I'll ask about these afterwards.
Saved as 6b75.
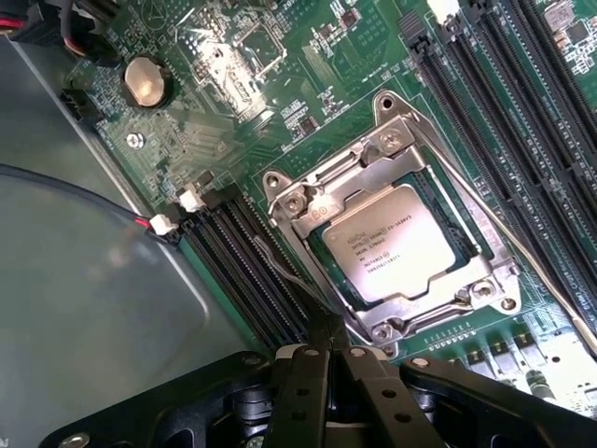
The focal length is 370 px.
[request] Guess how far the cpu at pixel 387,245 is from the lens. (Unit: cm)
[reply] 14.8 centimetres
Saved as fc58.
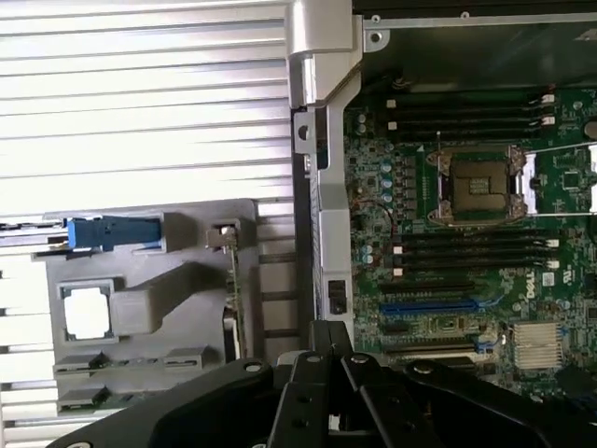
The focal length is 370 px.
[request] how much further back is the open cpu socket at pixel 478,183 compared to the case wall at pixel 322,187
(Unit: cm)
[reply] 13.6 centimetres
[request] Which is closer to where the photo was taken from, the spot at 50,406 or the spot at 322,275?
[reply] The spot at 322,275
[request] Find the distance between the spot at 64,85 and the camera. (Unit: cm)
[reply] 36.8 centimetres
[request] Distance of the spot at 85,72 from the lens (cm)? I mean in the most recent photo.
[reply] 36.8 centimetres
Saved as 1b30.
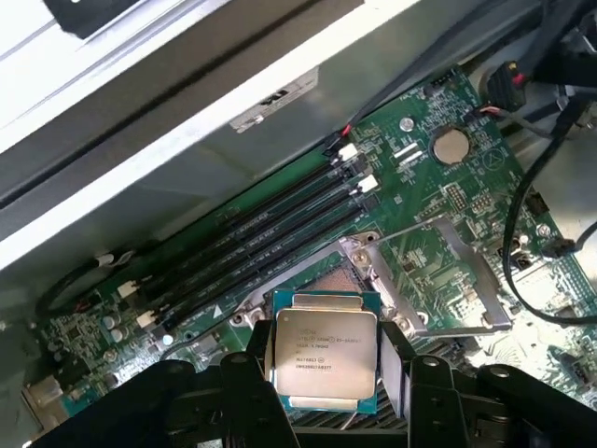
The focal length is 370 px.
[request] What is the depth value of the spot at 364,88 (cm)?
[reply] 16.2 centimetres
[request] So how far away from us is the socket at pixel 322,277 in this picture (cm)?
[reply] 21.7 centimetres
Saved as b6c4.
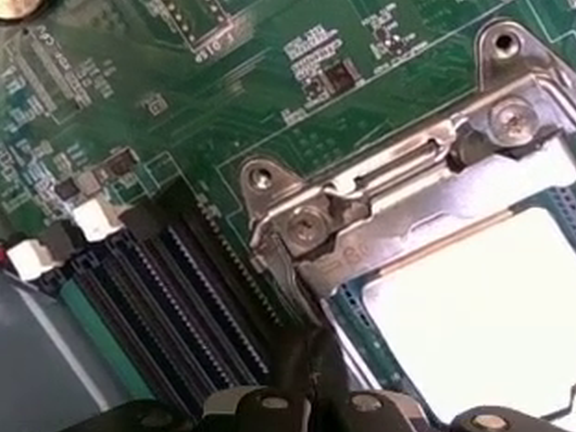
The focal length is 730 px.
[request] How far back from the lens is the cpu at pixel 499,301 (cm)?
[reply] 14.9 centimetres
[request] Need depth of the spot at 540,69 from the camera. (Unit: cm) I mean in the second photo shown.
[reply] 30.8 centimetres
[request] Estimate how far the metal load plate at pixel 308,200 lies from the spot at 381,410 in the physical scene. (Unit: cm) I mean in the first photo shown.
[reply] 9.2 centimetres
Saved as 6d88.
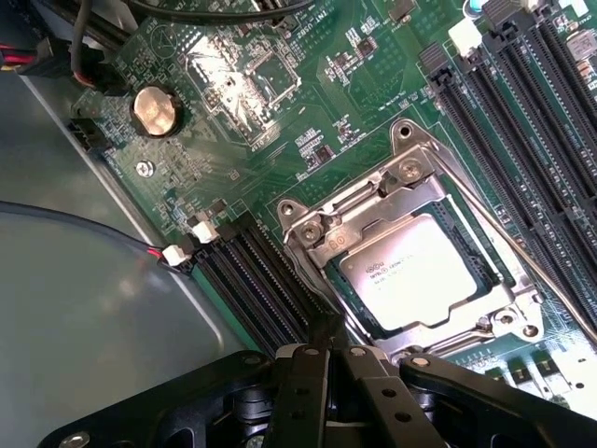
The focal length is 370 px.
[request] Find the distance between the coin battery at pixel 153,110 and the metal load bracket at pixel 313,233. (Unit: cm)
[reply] 8.5 centimetres
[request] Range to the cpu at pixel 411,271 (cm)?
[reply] 14.4 centimetres
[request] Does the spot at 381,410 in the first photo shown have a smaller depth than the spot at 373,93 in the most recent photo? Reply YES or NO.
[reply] YES
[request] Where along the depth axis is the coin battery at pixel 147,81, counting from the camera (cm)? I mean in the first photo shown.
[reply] 15.7 centimetres
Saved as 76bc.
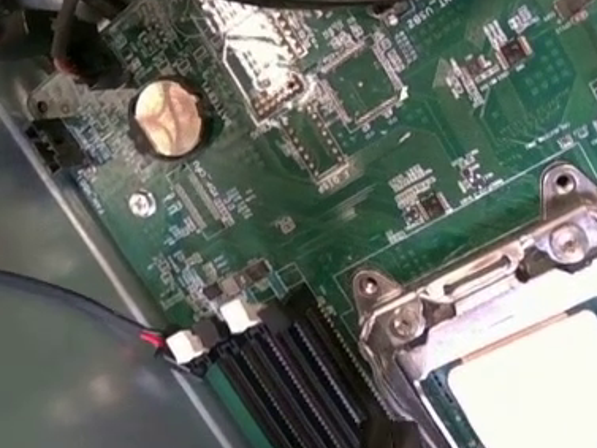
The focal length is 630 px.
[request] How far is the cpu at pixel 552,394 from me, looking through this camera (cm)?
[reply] 15.2 centimetres
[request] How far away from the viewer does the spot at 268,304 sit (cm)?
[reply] 15.9 centimetres
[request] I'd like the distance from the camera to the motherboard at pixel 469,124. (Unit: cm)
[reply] 15.1 centimetres
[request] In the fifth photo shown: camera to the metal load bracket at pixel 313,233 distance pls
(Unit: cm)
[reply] 15.3 centimetres
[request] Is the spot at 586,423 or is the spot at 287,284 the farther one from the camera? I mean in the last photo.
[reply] The spot at 287,284
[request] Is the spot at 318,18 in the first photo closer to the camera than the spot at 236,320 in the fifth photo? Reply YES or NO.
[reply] YES
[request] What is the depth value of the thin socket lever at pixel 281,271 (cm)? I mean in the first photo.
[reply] 17.1 centimetres
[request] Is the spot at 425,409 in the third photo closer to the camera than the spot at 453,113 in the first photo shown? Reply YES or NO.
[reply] YES
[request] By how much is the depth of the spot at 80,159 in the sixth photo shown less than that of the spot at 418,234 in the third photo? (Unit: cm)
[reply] 3.2 centimetres
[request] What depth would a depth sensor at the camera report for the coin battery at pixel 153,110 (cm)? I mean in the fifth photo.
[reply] 15.4 centimetres
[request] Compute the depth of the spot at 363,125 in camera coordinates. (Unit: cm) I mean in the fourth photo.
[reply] 14.9 centimetres
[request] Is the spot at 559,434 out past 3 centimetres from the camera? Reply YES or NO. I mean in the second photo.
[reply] YES
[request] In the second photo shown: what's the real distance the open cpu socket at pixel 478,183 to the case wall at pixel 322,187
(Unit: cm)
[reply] 21.2 centimetres
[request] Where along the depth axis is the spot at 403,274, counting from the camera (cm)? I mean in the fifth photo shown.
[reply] 14.5 centimetres
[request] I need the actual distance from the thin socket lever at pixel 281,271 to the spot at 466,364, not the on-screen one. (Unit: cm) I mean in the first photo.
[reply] 9.2 centimetres
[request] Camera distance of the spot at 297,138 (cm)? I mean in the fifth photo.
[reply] 14.8 centimetres
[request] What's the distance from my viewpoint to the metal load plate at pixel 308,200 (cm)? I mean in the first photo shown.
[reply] 15.4 centimetres
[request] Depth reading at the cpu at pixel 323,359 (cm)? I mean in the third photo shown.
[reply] 13.7 centimetres
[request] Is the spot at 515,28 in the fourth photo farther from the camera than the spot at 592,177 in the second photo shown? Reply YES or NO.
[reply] NO
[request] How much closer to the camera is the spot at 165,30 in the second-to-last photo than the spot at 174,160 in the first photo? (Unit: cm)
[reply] 2.3 centimetres
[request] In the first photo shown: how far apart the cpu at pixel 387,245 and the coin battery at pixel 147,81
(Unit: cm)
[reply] 12.3 centimetres
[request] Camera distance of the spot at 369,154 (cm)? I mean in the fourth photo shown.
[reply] 14.8 centimetres
